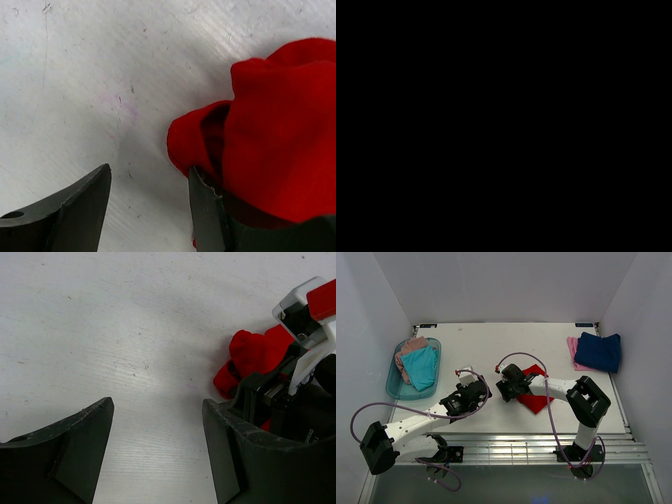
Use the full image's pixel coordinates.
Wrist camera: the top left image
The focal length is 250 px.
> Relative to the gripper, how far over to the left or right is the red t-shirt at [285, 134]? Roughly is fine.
right by 5 centimeters
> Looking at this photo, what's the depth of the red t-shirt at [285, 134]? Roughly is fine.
about 9 centimeters
